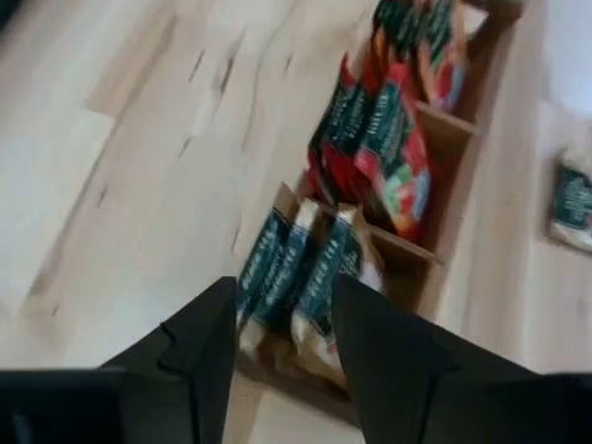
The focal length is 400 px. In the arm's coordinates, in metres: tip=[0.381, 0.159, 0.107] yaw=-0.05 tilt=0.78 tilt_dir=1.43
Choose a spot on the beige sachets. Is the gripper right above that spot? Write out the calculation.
Beige sachets: at (304, 290)
Spot straight below the gripper: (269, 324)
Offset right in the picture ≈ 0.013 m
Offset up in the picture ≈ 0.013 m
Picture right, in the arm's axes = (cos(yaw), sin(yaw)) = (cos(-0.05), sin(-0.05)) = (0.999, -0.050)
Picture up, in the arm's axes = (-sin(yaw), cos(yaw)) = (0.050, 0.999)
Move = offset right × picture right + offset up × picture up = 0.013 × (0.999, -0.050) + 0.013 × (0.050, 0.999) = (0.014, 0.012) m
Target = tip + move = (0.381, 0.159) + (0.014, 0.012) = (0.395, 0.171) m
Distance to move = √(0.014² + 0.012²) = 0.018 m
Lined up (within 0.02 m)? 0.018 < 0.02, so yes
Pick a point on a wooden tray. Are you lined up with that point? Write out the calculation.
Wooden tray: at (433, 252)
Spot straight below the gripper: (269, 324)
Offset right in the picture ≈ 0.079 m
Offset up in the picture ≈ 0.037 m
Picture right, in the arm's axes = (cos(yaw), sin(yaw)) = (cos(-0.05), sin(-0.05)) = (0.999, -0.050)
Picture up, in the arm's axes = (-sin(yaw), cos(yaw)) = (0.050, 0.999)
Move = offset right × picture right + offset up × picture up = 0.079 × (0.999, -0.050) + 0.037 × (0.050, 0.999) = (0.081, 0.033) m
Target = tip + move = (0.381, 0.159) + (0.081, 0.033) = (0.462, 0.192) m
Distance to move = √(0.081² + 0.033²) = 0.087 m
Lined up (within 0.02 m)? 0.087 ≥ 0.02, so no
